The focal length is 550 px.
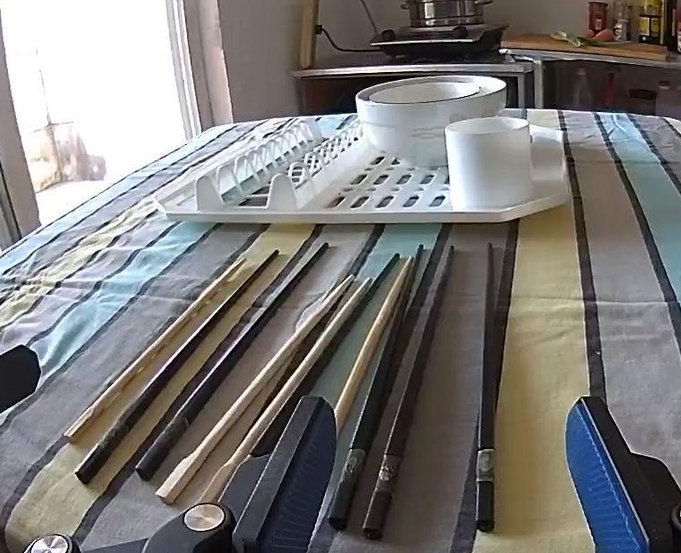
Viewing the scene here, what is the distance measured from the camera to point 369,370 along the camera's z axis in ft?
0.91

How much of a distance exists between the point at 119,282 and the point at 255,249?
11.4cm

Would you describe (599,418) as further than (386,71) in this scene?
No

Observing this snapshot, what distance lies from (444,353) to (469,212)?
0.14 metres

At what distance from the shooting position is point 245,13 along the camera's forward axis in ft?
4.62

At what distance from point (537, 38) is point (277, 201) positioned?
123.5 centimetres

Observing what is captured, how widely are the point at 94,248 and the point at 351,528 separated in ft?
1.33

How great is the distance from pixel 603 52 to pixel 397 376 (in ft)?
4.10

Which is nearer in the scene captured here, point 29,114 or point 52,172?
point 29,114

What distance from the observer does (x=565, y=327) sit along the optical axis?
0.28 m

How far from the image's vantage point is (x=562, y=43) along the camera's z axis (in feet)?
4.18

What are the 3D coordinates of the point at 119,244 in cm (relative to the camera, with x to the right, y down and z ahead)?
(-21.2, -3.0, 49.2)

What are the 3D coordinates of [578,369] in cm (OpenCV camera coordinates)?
(11.7, 4.7, 25.1)

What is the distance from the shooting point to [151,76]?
1503 millimetres

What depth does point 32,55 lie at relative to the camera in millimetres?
2637

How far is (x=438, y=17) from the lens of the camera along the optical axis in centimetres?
147.3

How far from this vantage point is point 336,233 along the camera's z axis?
43.7 cm

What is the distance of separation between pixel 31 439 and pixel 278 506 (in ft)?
0.80

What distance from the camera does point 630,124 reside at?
0.64 meters

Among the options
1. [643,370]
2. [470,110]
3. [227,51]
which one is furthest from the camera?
[227,51]

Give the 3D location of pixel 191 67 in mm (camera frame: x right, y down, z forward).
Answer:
(-432, -571, 1413)

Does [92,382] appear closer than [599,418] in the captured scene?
No

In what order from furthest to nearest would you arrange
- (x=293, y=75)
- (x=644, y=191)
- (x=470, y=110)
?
(x=293, y=75)
(x=470, y=110)
(x=644, y=191)
